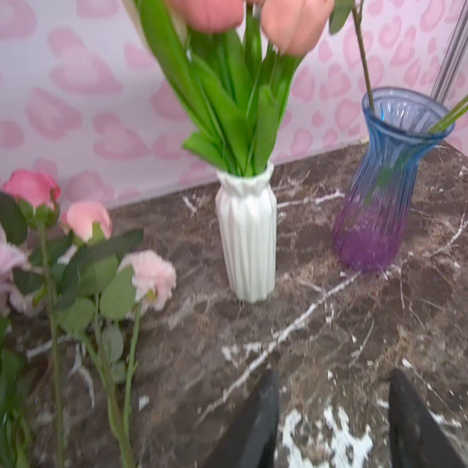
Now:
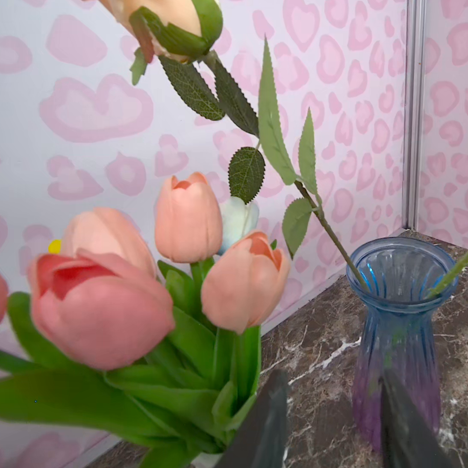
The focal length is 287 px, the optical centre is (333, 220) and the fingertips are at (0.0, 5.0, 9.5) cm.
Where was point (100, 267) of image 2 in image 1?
out of view
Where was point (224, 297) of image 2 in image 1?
[281, 10]
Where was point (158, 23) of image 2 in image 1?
out of view
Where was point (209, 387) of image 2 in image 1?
[243, 116]
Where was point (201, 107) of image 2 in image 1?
out of view
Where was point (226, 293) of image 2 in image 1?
[283, 6]
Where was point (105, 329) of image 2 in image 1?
out of view
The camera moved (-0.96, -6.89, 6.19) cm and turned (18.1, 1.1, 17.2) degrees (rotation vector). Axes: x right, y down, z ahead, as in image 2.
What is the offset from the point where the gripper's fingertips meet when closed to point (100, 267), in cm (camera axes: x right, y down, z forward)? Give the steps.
Match in image 1: out of view, so can't triangulate
Depth by eye ~ 9.2 cm
Right of the camera = (x - centre x) * depth / focal length = (100 - 333) * 9.2 / 287 = -7.5 cm
Down from the camera = (y - centre y) * depth / focal length = (267 - 220) * 9.2 / 287 = 1.5 cm
Offset = (right, down, depth) - fingertips = (-7.5, 1.5, 9.2) - (0.0, 5.0, 9.5) = (-7.5, -3.5, -0.3) cm
Would closing now pinch that exact spot? no
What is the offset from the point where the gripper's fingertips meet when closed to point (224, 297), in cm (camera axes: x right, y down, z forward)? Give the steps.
Match in image 1: (281, 10)
Lens distortion: small, but non-square pixels can throw off triangulation
Depth by eye ~ 11.5 cm
Right of the camera ~ -4.3 cm
Down from the camera ~ 2.9 cm
Offset = (right, down, depth) - fingertips = (-4.3, 2.9, 11.5) - (0.0, 5.0, 9.5) = (-4.3, -2.1, 2.0) cm
Would closing now pinch that exact spot? no
